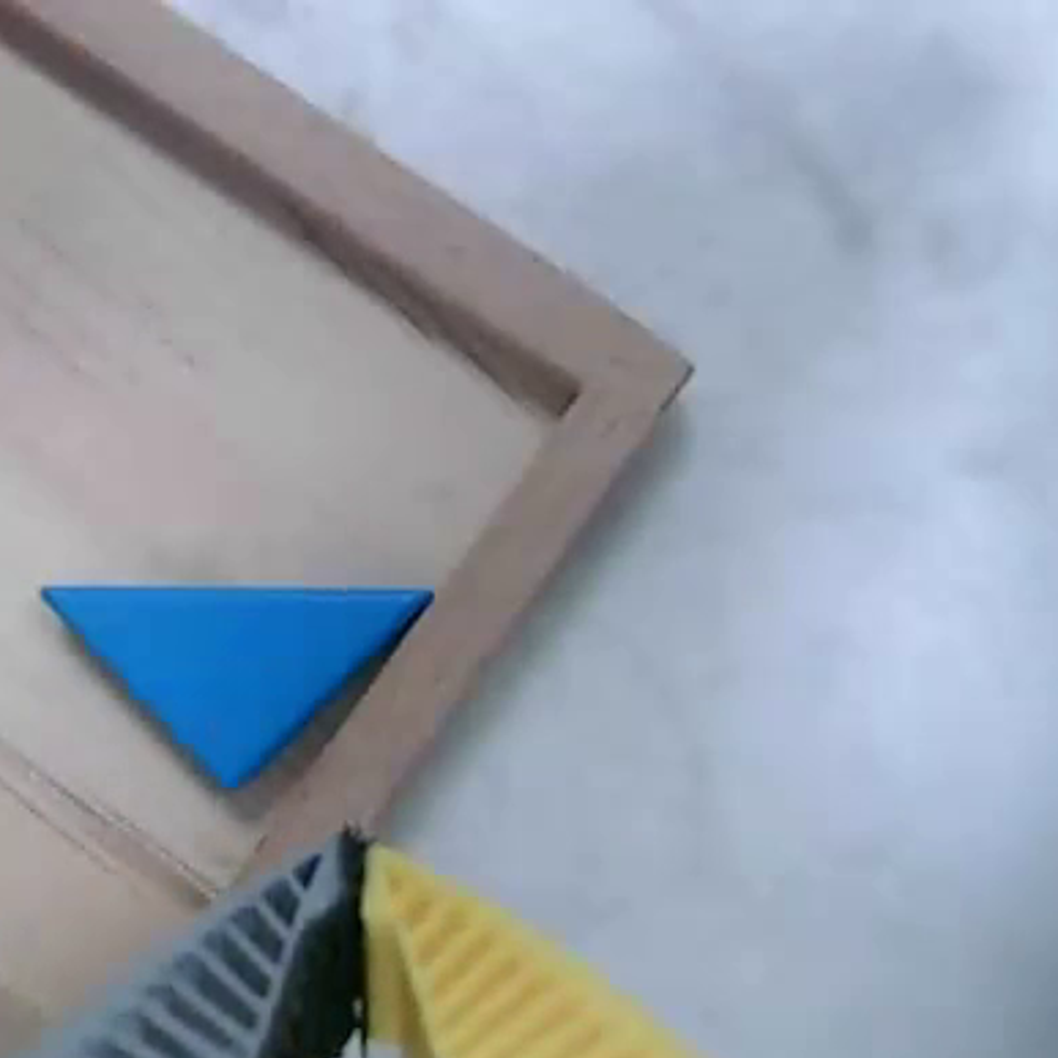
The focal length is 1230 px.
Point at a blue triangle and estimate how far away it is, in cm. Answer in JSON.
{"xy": [231, 668], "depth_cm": 15.3}
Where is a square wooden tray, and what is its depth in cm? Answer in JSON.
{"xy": [225, 354], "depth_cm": 15.9}
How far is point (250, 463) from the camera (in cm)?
15.9
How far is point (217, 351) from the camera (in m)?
0.159
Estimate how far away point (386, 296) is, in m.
0.156
